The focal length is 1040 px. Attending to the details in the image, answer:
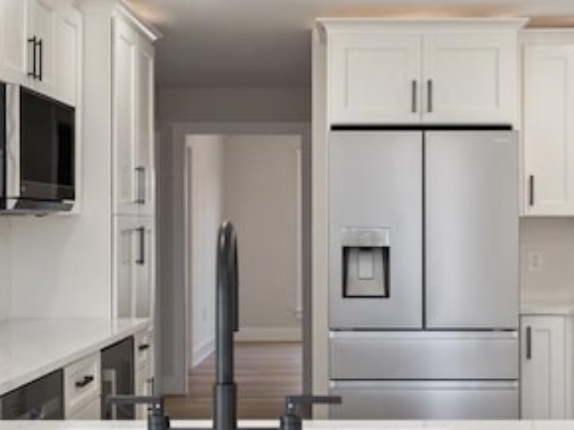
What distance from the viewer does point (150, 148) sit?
556 cm

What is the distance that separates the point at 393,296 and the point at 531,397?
909mm

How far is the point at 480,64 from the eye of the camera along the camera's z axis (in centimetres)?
503

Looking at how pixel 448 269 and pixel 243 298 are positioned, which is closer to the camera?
pixel 448 269

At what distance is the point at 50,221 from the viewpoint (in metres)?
4.77

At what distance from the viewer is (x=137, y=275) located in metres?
5.16

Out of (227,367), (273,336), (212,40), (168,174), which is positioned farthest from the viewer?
(273,336)

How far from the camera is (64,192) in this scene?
4175mm

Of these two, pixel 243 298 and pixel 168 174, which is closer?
pixel 168 174

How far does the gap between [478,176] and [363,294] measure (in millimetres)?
785

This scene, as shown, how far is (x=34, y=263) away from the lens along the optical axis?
188 inches

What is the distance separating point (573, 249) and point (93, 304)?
8.82ft

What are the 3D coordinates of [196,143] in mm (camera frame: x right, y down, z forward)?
(-821, -655, 9578)

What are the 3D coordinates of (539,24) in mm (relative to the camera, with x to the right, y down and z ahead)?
(1328, -1002, 5412)

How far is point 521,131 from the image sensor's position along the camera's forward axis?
5.28 metres

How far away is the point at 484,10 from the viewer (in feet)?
16.7

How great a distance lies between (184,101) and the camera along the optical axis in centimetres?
809

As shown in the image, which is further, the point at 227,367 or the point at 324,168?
the point at 324,168

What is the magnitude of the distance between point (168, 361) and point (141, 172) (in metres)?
3.19

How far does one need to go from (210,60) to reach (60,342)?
3290 mm

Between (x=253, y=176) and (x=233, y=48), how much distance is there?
5.14m

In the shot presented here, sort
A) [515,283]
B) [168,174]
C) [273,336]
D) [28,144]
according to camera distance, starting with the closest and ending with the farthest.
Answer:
[28,144] → [515,283] → [168,174] → [273,336]

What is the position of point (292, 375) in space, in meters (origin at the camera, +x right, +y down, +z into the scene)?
(0.05, 1.36, 8.80)
